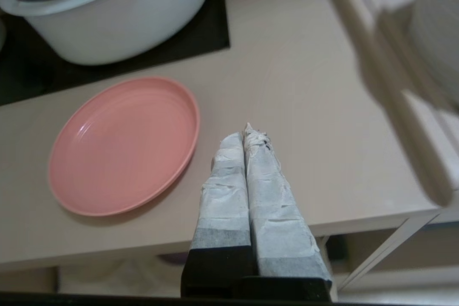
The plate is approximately 19 centimeters in width.
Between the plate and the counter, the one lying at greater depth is the plate.
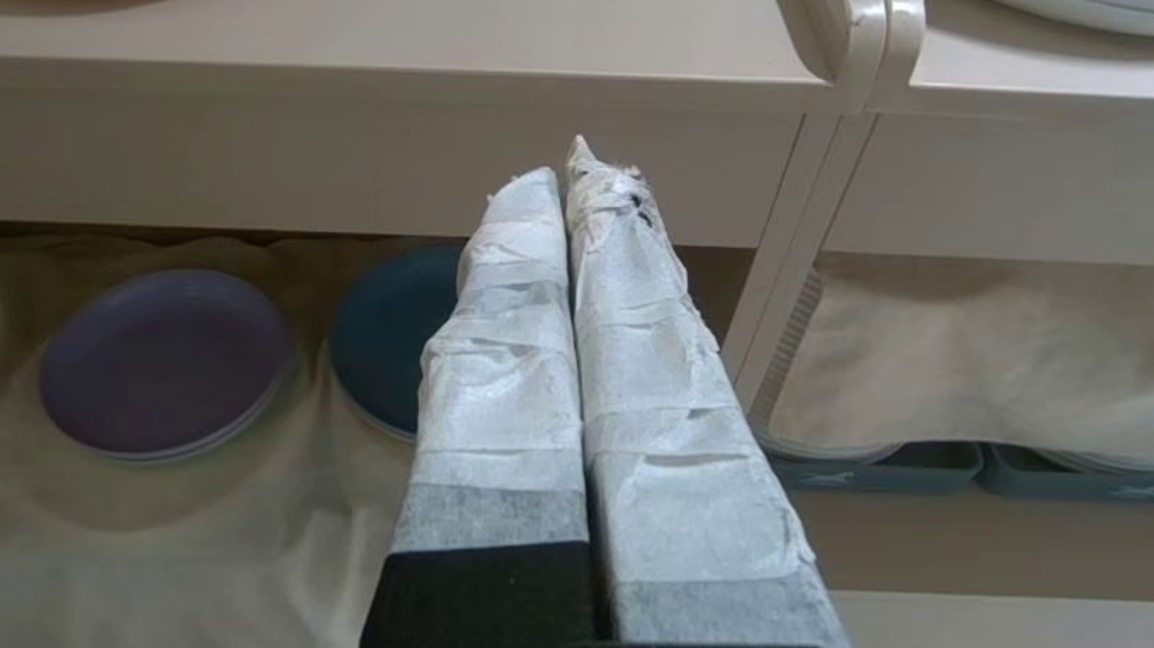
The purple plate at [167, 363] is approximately 19 centimeters in width.
